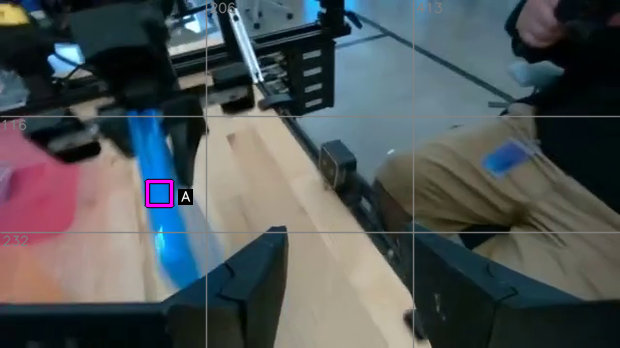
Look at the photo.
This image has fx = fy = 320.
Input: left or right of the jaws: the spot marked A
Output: Left, no doubt.
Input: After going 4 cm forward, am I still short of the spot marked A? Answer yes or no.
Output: Yes
